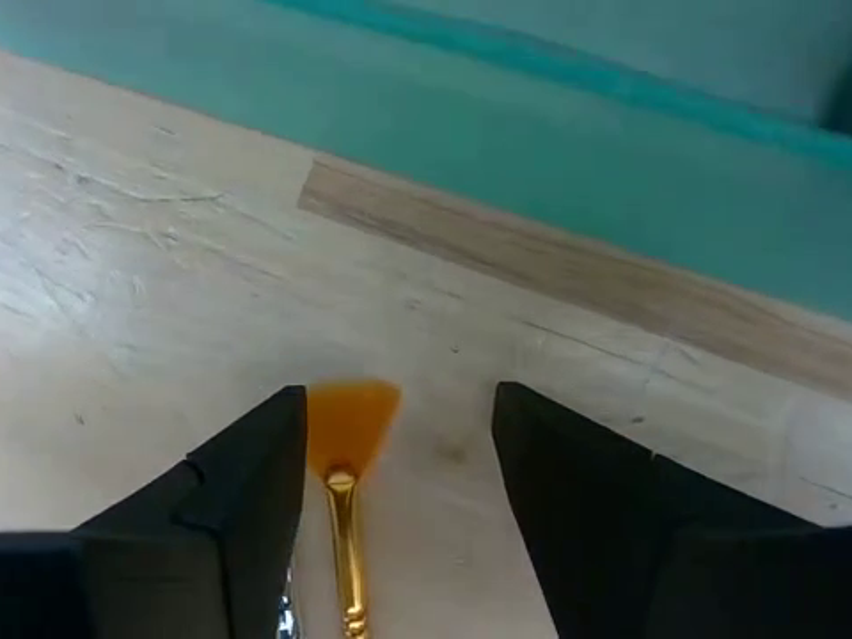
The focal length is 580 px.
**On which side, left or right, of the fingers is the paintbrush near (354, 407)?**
left

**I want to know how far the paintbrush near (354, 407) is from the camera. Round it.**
approximately 11 cm

